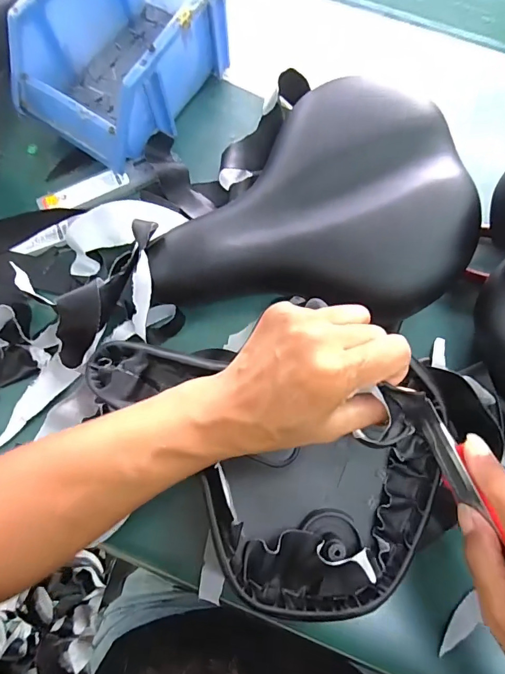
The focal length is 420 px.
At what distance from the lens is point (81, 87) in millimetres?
408

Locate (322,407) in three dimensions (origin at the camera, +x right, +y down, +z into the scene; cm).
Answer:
(3.5, 3.6, 20.6)

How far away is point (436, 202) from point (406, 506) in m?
0.205

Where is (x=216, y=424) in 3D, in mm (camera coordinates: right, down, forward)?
(-19, 49, 223)

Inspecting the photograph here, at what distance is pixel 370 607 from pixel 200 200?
33.3 cm

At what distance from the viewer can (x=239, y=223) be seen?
0.983 feet

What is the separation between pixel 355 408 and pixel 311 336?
0.175 feet

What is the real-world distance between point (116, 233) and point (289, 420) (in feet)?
0.720

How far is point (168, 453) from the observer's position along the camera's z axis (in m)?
0.223

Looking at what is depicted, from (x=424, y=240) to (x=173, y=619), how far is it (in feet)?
1.307

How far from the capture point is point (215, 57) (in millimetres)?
392

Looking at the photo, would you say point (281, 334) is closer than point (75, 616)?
Yes

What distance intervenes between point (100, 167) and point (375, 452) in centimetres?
33.2

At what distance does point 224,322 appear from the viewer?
34.1cm

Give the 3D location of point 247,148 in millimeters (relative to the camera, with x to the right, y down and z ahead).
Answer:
(-4, -161, 376)

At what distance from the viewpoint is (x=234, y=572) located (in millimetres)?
232

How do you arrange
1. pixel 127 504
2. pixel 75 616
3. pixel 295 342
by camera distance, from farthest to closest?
pixel 75 616
pixel 127 504
pixel 295 342

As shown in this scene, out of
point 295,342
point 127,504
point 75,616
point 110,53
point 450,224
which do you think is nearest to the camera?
point 295,342

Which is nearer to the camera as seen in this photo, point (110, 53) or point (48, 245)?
point (48, 245)

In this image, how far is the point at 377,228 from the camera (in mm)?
292

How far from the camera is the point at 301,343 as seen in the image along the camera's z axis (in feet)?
0.684

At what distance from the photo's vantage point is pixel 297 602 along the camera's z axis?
0.230 metres

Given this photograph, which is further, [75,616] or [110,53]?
[75,616]
